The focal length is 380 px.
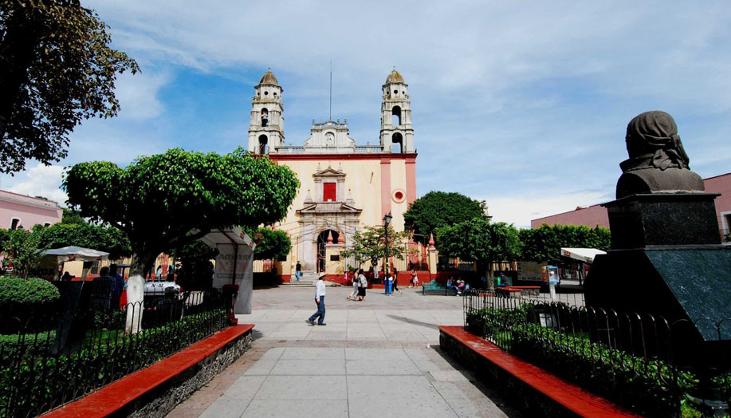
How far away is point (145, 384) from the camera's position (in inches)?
140

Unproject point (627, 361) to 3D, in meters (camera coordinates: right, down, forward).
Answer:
(2.16, 1.26, 3.23)

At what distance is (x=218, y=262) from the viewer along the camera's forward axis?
8.83 meters

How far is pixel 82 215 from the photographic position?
704 cm

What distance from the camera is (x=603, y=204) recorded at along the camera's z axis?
4923mm

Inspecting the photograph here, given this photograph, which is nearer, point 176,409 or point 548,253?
point 176,409

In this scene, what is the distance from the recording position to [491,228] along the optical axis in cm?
1982

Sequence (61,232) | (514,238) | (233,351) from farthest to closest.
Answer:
(61,232) → (514,238) → (233,351)

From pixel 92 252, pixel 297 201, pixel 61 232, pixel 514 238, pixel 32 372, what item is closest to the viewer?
pixel 32 372

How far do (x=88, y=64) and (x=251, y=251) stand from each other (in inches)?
206

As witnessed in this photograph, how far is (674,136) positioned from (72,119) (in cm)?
1097

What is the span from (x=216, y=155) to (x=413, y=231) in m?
24.8

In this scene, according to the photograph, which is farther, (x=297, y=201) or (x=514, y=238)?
(x=297, y=201)

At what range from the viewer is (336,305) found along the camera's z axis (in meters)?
14.8

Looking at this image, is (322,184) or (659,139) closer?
(659,139)

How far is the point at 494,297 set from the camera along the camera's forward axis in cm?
700

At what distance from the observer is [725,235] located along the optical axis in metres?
23.1

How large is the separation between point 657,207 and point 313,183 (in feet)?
96.4

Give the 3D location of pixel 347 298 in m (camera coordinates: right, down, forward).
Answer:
(-0.79, 3.93, 16.81)

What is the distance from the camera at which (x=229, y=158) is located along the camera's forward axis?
6484 mm

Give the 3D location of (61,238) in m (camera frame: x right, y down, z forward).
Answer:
(-19.24, 1.89, 23.63)

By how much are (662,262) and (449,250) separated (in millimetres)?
17187

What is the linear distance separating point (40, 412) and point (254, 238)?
10205mm
